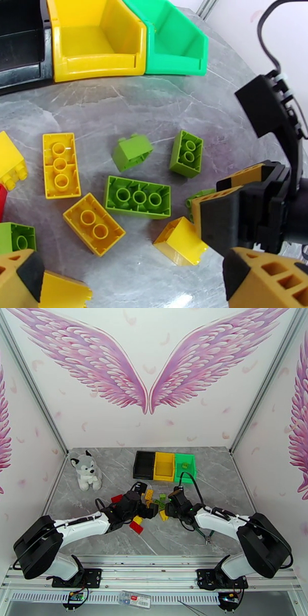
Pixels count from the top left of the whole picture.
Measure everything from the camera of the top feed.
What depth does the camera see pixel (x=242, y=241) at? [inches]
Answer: 6 in
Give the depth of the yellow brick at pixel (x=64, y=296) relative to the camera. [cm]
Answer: 12 cm
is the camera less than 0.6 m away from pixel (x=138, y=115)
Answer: Yep
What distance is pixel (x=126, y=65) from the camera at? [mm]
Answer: 252 mm
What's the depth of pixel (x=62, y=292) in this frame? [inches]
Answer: 5 in
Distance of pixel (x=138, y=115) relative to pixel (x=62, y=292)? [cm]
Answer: 22 cm
